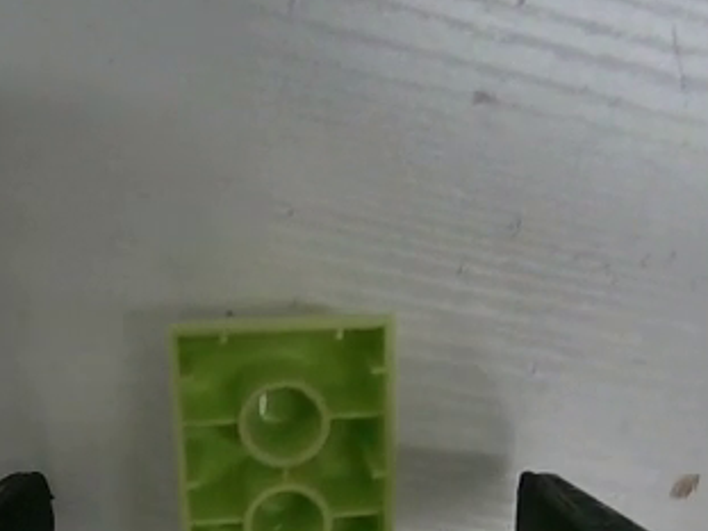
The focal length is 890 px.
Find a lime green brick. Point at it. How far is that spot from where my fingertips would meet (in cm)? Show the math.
Where the fingertips would meet: at (276, 493), depth ≈ 14.9 cm
Lime green brick: at (283, 399), depth ≈ 13.2 cm
Ahead = object depth - fingertip depth = 13.2 - 14.9 = -1.7 cm
Right of the fingertips ≈ 0.2 cm
Down from the fingertips ≈ -1.6 cm
Straight-line distance = sqrt(ahead^2 + right^2 + down^2) = sqrt((-1.7)^2 + 0.2^2 + (-1.6)^2) = 2.3 cm
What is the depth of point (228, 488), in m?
0.133
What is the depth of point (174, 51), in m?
0.132
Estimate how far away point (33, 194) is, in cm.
13.7
